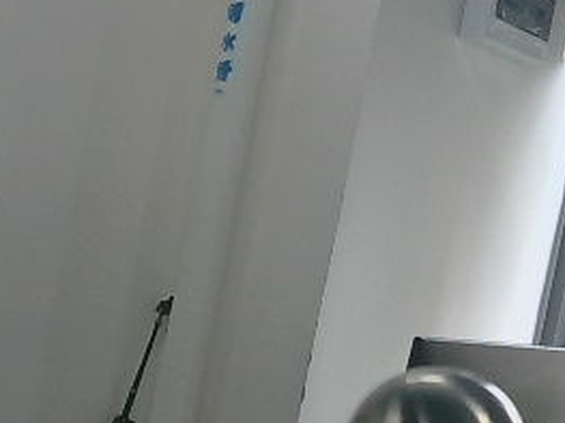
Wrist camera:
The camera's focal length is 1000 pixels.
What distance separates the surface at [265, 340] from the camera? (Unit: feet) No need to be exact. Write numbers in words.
Nine feet

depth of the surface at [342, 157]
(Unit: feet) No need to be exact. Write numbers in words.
Nine feet

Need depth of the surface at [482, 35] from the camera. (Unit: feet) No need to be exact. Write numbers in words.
Ten feet

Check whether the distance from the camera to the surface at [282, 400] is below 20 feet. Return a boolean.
True

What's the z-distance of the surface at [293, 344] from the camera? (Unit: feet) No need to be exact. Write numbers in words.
Nine feet

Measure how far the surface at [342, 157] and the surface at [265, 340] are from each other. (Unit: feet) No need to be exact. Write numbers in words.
Two feet

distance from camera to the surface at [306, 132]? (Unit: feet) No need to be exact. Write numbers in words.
Nine feet

